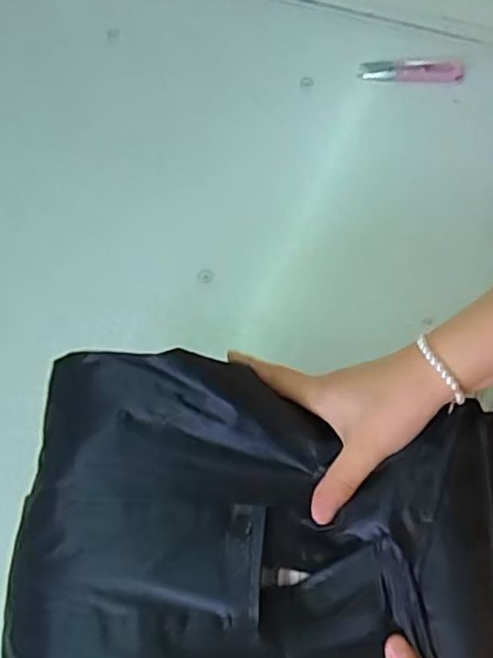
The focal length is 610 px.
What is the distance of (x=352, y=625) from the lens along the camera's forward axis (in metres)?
0.321

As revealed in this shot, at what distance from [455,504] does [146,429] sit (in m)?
0.190

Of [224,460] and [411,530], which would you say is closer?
[411,530]

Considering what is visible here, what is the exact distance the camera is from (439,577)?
314 millimetres

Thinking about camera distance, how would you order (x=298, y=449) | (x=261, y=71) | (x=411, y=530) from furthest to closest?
(x=261, y=71) > (x=298, y=449) > (x=411, y=530)

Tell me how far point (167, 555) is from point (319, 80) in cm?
49.1

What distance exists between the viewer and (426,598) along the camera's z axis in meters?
0.311

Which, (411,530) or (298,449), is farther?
(298,449)

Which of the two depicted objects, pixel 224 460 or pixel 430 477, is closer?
pixel 430 477

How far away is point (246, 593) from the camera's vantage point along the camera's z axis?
330mm

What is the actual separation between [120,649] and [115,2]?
0.644 meters

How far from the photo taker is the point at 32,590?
0.352 meters

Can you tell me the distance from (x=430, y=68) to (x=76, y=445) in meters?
0.492

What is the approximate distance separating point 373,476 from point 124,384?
0.525ft

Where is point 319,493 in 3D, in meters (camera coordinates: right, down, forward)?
(0.045, 0.101, 0.353)

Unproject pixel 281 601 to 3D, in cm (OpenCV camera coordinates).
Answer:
(2.1, 16.1, 33.8)

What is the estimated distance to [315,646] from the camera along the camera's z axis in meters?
0.320

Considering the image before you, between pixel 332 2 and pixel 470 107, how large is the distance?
0.190 metres

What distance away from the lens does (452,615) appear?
30.5 cm

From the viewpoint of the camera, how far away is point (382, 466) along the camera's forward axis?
34.7 cm

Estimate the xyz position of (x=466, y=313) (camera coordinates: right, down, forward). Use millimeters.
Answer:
(130, -7, 346)

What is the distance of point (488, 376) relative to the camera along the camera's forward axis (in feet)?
1.110

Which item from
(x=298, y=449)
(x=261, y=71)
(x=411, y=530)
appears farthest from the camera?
(x=261, y=71)
